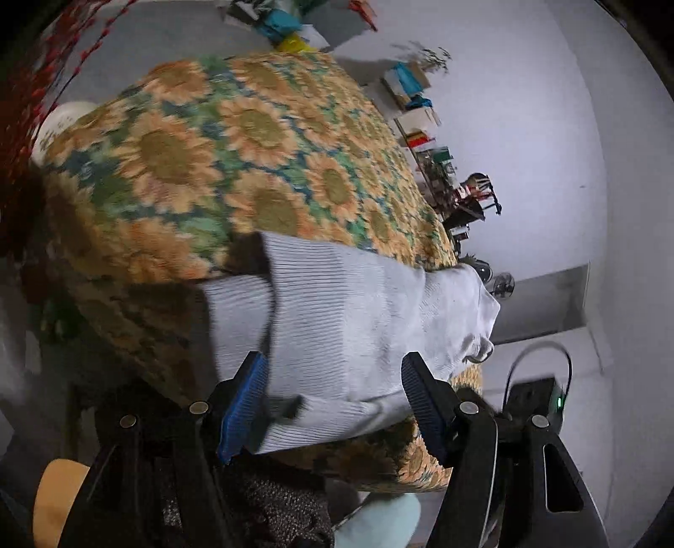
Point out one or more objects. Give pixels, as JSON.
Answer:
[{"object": "white wall", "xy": [548, 148]}, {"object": "pale grey ribbed knit sweater", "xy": [358, 321]}]

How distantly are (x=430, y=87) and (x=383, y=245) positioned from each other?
2.46 metres

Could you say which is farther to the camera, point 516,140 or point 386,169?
point 516,140

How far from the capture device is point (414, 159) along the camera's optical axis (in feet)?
7.02

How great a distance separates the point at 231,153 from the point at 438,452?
0.705 feet

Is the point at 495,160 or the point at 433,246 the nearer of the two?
the point at 433,246

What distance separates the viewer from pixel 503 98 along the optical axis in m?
1.57

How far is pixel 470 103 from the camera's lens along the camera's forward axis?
1.75 meters

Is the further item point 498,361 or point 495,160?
point 498,361

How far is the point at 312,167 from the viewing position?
0.24 metres

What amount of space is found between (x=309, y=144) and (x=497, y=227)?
122.00 inches

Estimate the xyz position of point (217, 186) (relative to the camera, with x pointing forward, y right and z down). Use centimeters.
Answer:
(15.4, -8.0, -6.9)

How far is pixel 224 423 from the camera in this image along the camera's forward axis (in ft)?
0.21

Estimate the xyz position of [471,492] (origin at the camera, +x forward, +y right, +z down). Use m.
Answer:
(0.040, 0.031, 0.047)

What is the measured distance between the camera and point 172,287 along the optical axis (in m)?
0.13

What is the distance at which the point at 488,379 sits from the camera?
10.515ft

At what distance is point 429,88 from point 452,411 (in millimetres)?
2705

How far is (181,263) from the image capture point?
0.13 metres
